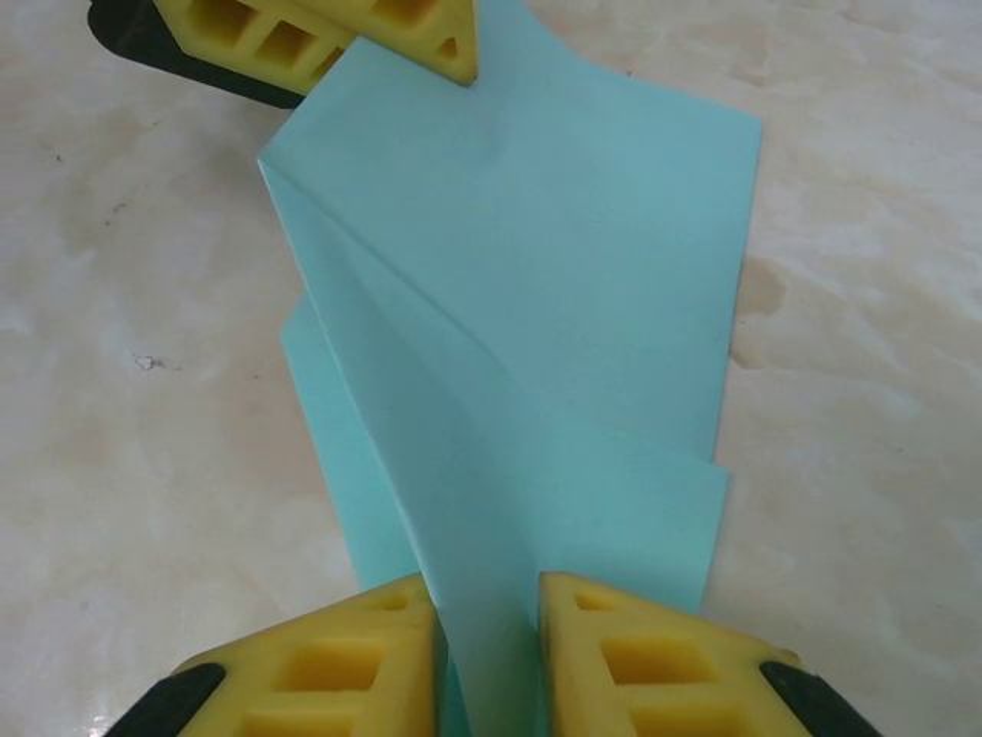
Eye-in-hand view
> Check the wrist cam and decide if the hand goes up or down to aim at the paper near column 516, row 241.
Up
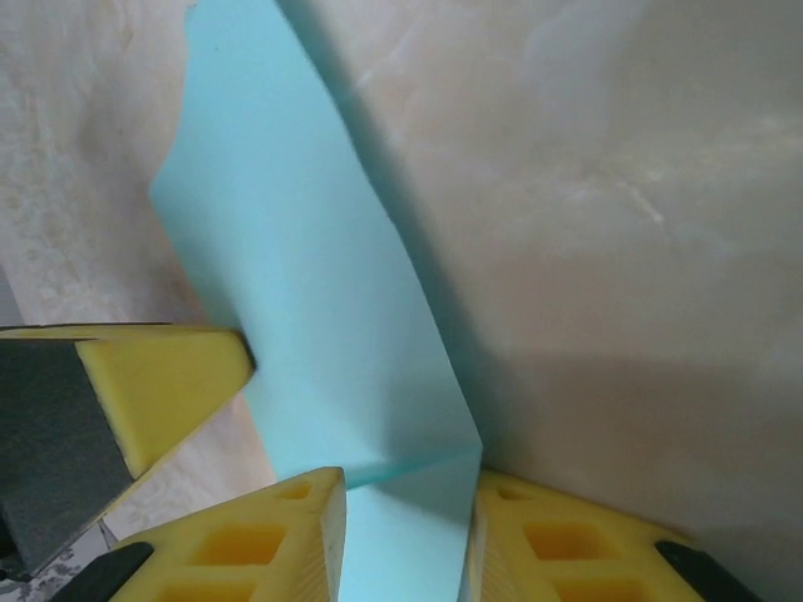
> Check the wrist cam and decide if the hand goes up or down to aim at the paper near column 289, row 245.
Up
